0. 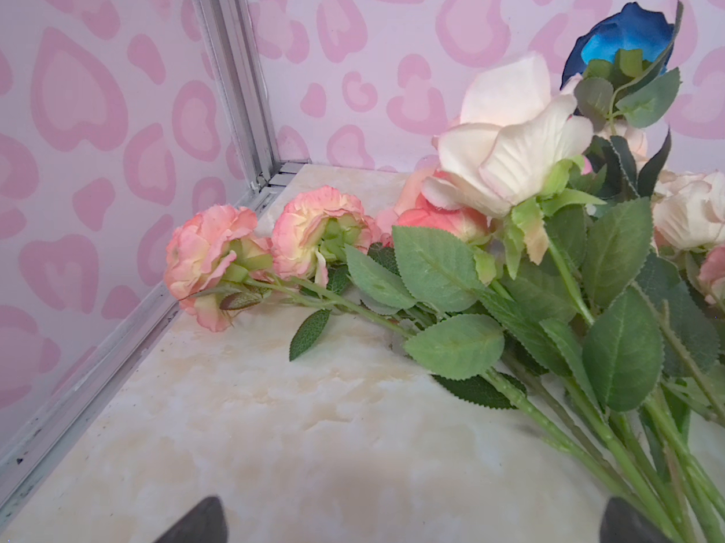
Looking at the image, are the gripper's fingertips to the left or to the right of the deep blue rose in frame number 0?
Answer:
left
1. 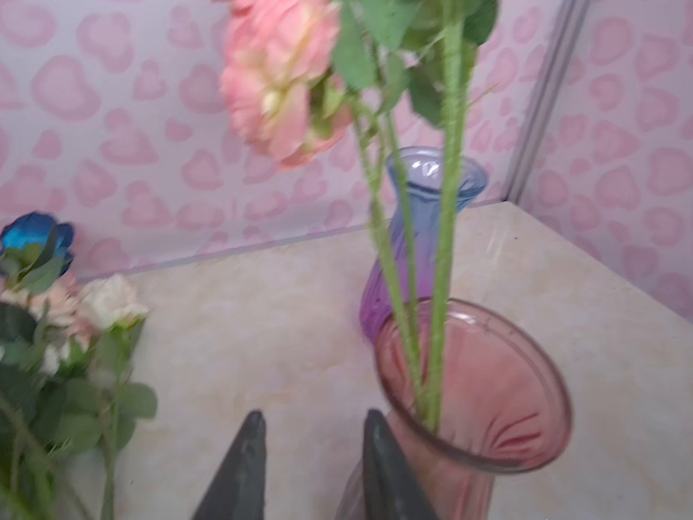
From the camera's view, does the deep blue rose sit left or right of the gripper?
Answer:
left
